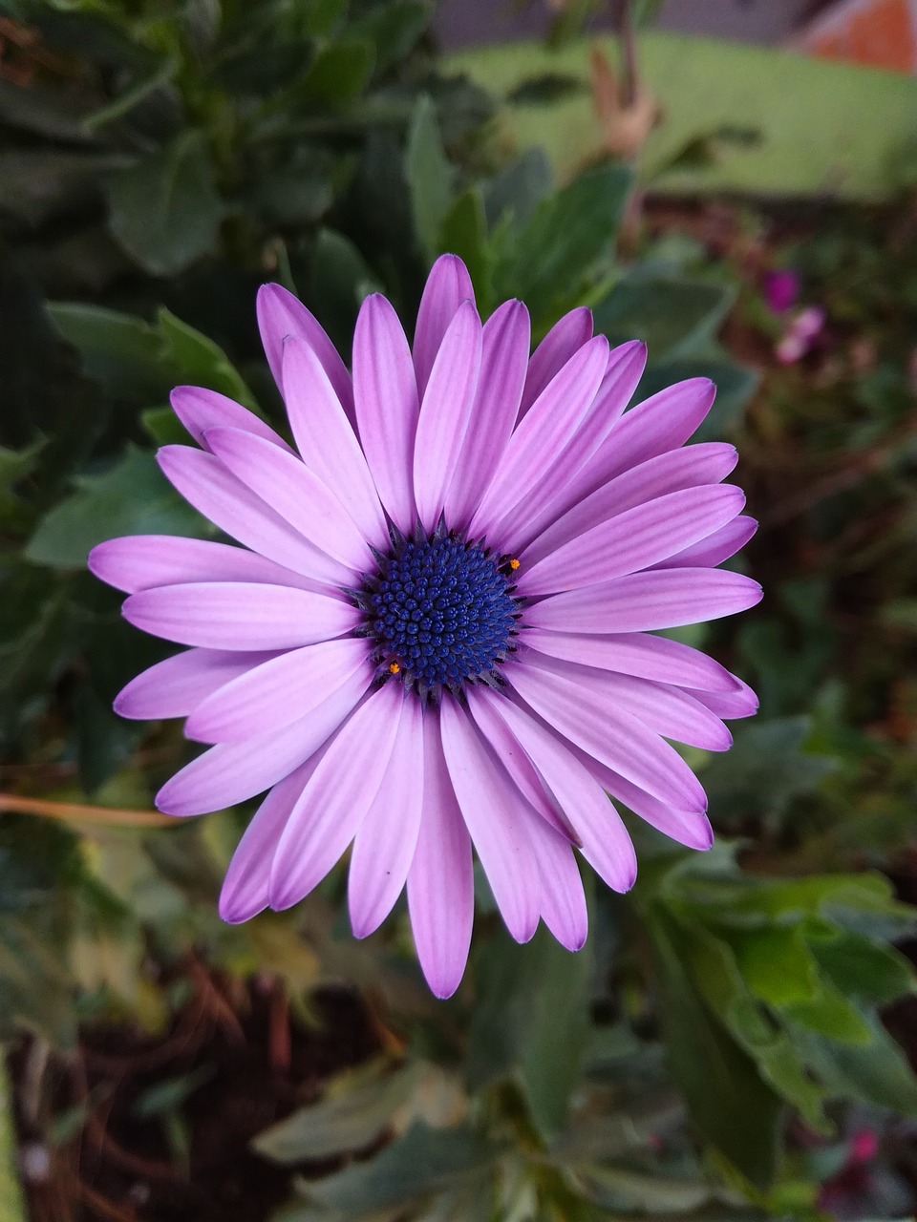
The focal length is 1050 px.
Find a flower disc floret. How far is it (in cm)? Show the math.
Position in the image: (441, 610)
Edge pixels: (394, 549), (490, 673)
Size in the image = √((490 − 394)² + (673 − 549)²) = 157 px
Actual size ≈ 1.5 cm
Depth = focal length × actual size ÷ size in the image = 1050 × 1.5 ÷ 157 = 10.0 cm
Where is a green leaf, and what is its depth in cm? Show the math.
Position in the image: (712, 1065)
Edge pixels: (643, 909), (768, 1183)
Size in the image = √((768 − 643)² + (1183 − 909)²) = 301 px
Actual size ≈ 3.4 cm
Depth = focal length × actual size ÷ size in the image = 1050 × 3.4 ÷ 301 = 11.9 cm
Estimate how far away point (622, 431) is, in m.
0.09
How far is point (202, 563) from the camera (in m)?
0.08
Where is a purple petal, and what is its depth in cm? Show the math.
Position in the image: (441, 873)
Edge pixels: (435, 709), (444, 995)
Size in the image = √((444 − 435)² + (995 − 709)²) = 286 px
Actual size ≈ 2.4 cm
Depth = focal length × actual size ÷ size in the image = 1050 × 2.4 ÷ 286 = 8.8 cm
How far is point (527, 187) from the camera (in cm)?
12.9
